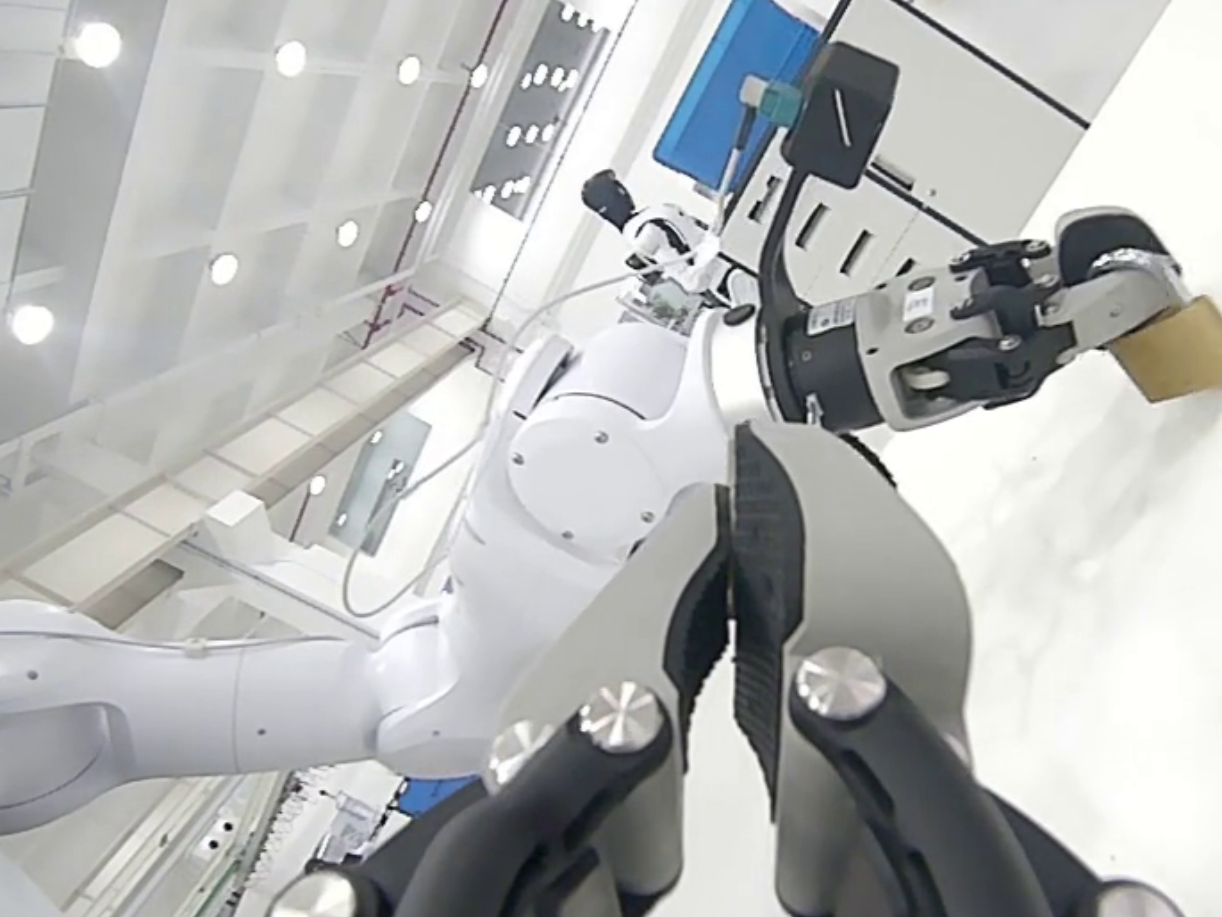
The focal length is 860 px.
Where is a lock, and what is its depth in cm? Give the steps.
Position in the image: (1185, 350)
Endpoints: (1160, 318), (1201, 393)
Span in the image = √((1201 - 1160)² + (393 - 318)²) = 85 px
Real span ≈ 3.0 cm
Distance = focal length × real span / span in the image = 860 × 3.0 / 85 = 30.4 cm
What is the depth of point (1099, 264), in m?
0.313
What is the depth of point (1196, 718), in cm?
23.1
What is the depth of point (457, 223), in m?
6.081
